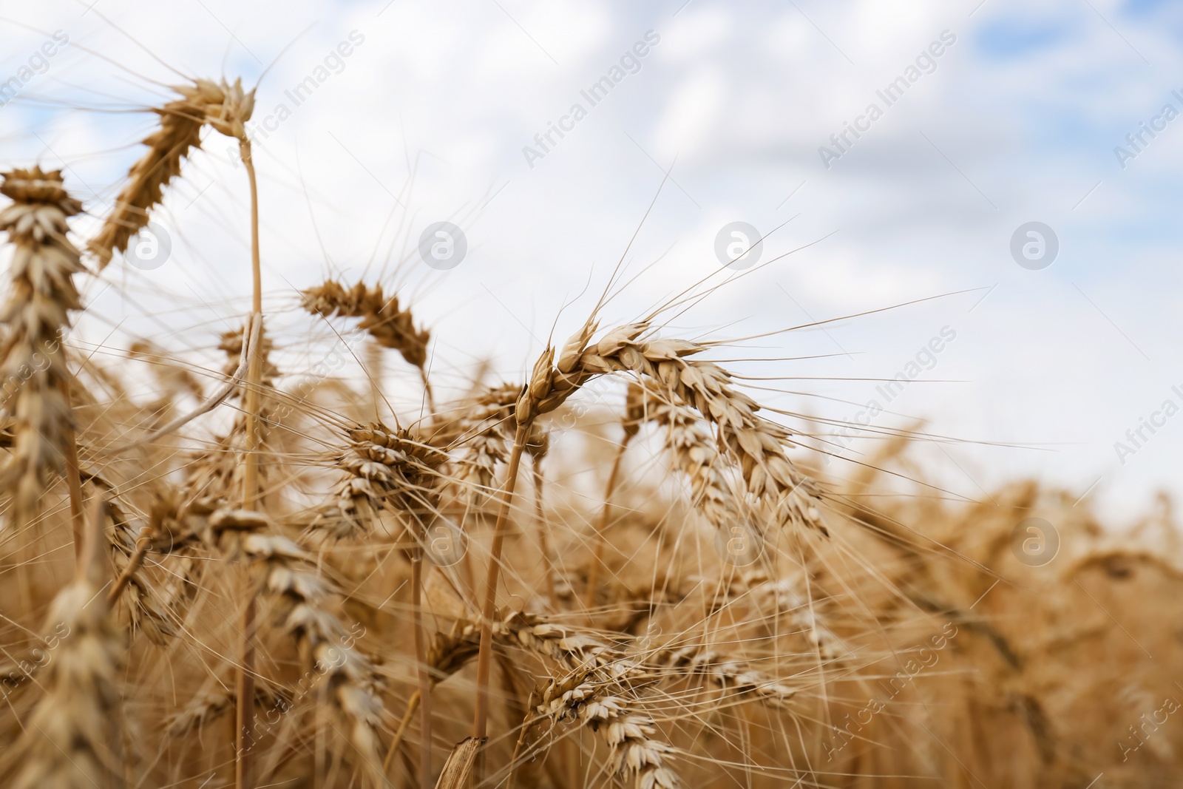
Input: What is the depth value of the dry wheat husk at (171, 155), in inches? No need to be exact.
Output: 11 inches
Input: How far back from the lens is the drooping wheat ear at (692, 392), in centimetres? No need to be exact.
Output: 23 centimetres
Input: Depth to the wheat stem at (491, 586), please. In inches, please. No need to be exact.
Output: 10 inches
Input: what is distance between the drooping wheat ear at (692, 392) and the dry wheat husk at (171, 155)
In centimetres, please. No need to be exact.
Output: 18 centimetres
